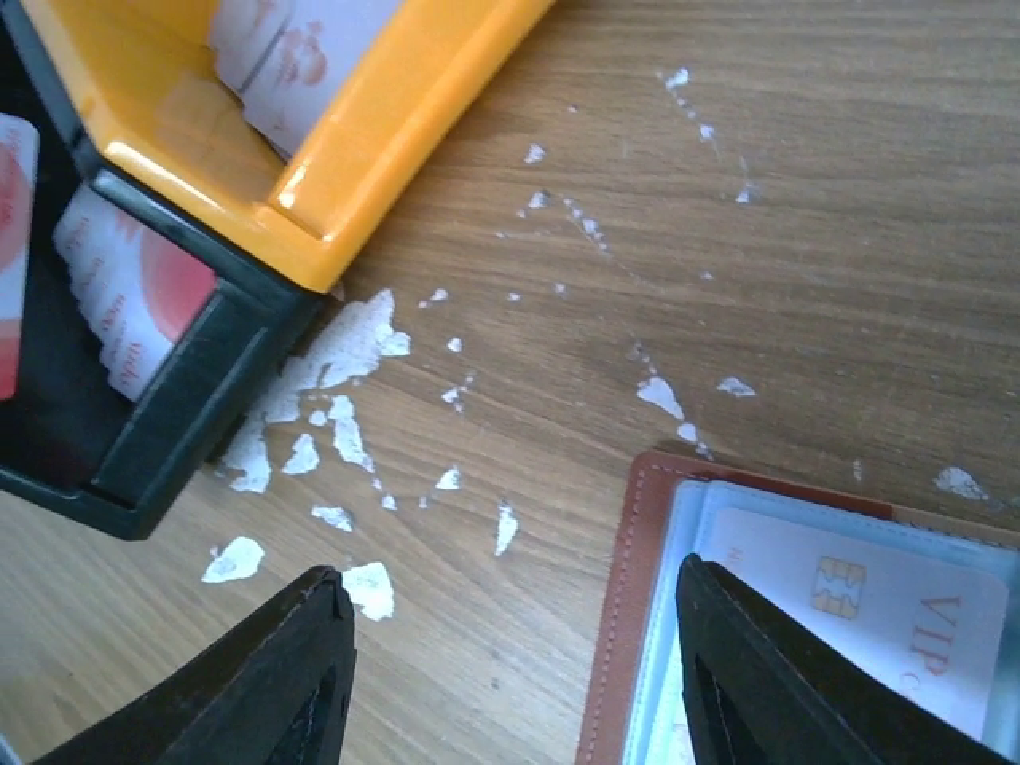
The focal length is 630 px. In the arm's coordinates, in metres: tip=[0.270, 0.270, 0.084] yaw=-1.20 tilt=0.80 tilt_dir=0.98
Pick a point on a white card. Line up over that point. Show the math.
White card: at (918, 620)
Where the gripper would land: (649, 558)
Gap right in the image ≈ 0.054 m
Gap up in the image ≈ -0.009 m
Image right, in the arm's axes = (cos(yaw), sin(yaw)) = (cos(-1.20), sin(-1.20)) = (0.362, -0.932)
Image up, in the arm's axes = (-sin(yaw), cos(yaw)) = (0.932, 0.362)
Move = gap right × image right + gap up × image up = 0.054 × (0.362, -0.932) + (-0.009) × (0.932, 0.362) = (0.011, -0.054) m
New position = tip + move = (0.270, 0.270) + (0.011, -0.054) = (0.281, 0.216) m
Distance to move = √(0.011² + (-0.054)²) = 0.055 m
Lined up before moving (within 0.02 m)? 0.055 ≥ 0.02, so no
